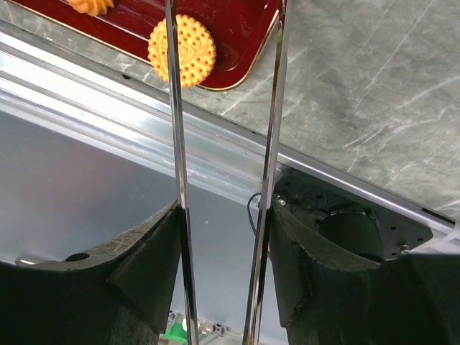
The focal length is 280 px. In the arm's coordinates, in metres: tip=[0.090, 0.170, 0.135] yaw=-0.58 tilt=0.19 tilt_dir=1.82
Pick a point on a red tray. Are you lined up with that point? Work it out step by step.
Red tray: at (238, 24)
Where the gripper would land: (251, 92)
Offset right in the image ≈ -0.010 m
Offset up in the image ≈ 0.056 m
Image right, in the arm's axes = (cos(yaw), sin(yaw)) = (cos(-0.58), sin(-0.58)) = (0.836, -0.548)
Image up, in the arm's axes = (-sin(yaw), cos(yaw)) = (0.548, 0.836)
Move = offset right * image right + offset up * image up = -0.010 * (0.836, -0.548) + 0.056 * (0.548, 0.836) = (0.022, 0.052) m
Target = tip + move = (0.090, 0.170) + (0.022, 0.052) = (0.112, 0.222) m
Length of the move = sqrt(0.022^2 + 0.052^2) = 0.056 m
Lined up (within 0.02 m)? 0.056 >= 0.02, so no
